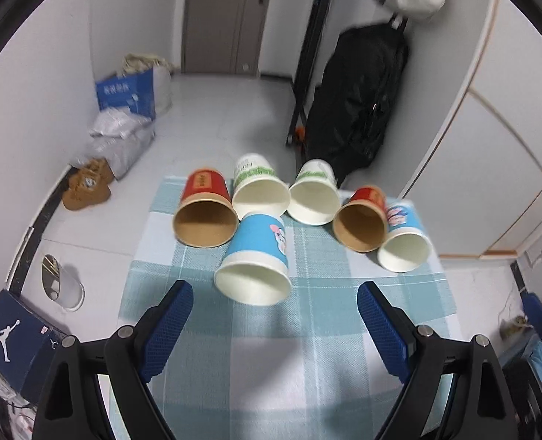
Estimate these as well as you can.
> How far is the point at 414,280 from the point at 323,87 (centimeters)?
55.3cm
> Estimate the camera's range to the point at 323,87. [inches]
22.0in
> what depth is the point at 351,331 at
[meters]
0.217m
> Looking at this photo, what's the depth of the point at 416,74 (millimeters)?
367mm
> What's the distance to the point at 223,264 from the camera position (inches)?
7.3in
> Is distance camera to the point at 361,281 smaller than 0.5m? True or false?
true
